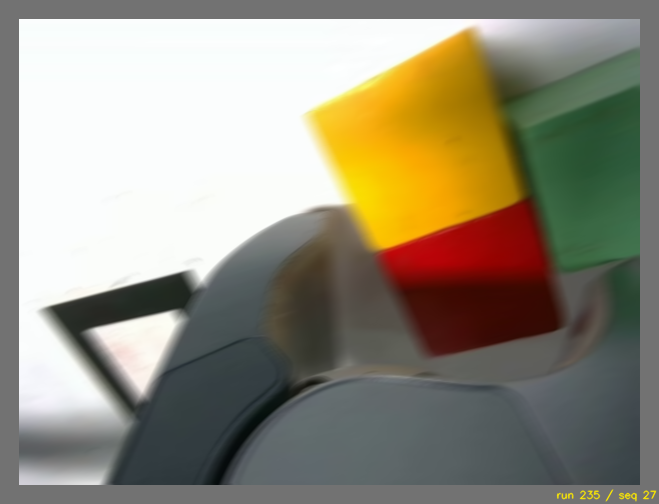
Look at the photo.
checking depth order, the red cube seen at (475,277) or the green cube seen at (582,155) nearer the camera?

The green cube

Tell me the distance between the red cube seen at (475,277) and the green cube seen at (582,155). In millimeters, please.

38 mm

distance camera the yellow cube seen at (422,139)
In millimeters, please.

90 mm

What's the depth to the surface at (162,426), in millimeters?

62 mm

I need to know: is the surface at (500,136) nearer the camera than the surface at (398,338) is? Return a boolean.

True

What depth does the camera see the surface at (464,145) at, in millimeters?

89 mm

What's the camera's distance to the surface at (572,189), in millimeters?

87 mm

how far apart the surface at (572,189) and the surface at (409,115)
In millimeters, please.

41 mm

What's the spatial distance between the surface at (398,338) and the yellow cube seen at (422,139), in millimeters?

100 mm

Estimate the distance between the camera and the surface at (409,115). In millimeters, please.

88 mm

